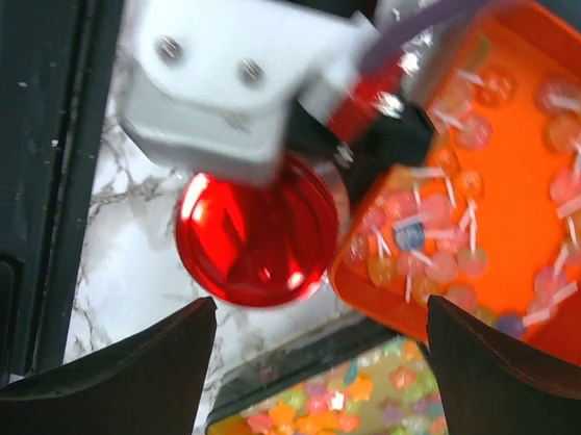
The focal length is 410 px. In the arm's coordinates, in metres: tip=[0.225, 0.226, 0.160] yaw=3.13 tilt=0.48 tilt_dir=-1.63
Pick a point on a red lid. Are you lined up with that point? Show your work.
Red lid: pixel (257, 247)
Spot straight below the gripper: (319, 290)
Offset right in the picture ≈ -0.023 m
Offset up in the picture ≈ 0.020 m
Picture right, in the arm's axes = (cos(yaw), sin(yaw)) = (cos(3.13), sin(3.13)) = (-1.000, 0.012)
Picture up, in the arm's axes = (-sin(yaw), cos(yaw)) = (-0.012, -1.000)
Move = offset right * picture right + offset up * picture up = -0.023 * (-1.000, 0.012) + 0.020 * (-0.012, -1.000) = (0.023, -0.020) m
Goal = tip + move = (0.225, 0.226) + (0.023, -0.020) = (0.248, 0.206) m
Length of the move = sqrt(0.023^2 + (-0.020)^2) = 0.030 m
Lined up (within 0.02 m)? 0.030 >= 0.02, so no
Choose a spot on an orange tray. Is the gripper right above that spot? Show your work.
Orange tray: pixel (522, 231)
Spot straight below the gripper: (319, 290)
Offset right in the picture ≈ 0.140 m
Offset up in the picture ≈ -0.022 m, after correcting for the viewing angle (in raw pixels, the point is above the landing spot)
Picture right, in the arm's axes = (cos(yaw), sin(yaw)) = (cos(3.13), sin(3.13)) = (-1.000, 0.012)
Picture up, in the arm's axes = (-sin(yaw), cos(yaw)) = (-0.012, -1.000)
Move = offset right * picture right + offset up * picture up = 0.140 * (-1.000, 0.012) + (-0.022) * (-0.012, -1.000) = (-0.140, 0.024) m
Goal = tip + move = (0.225, 0.226) + (-0.140, 0.024) = (0.085, 0.250) m
Length of the move = sqrt((-0.140)^2 + 0.024^2) = 0.142 m
Lined up (within 0.02 m)? 0.142 >= 0.02, so no
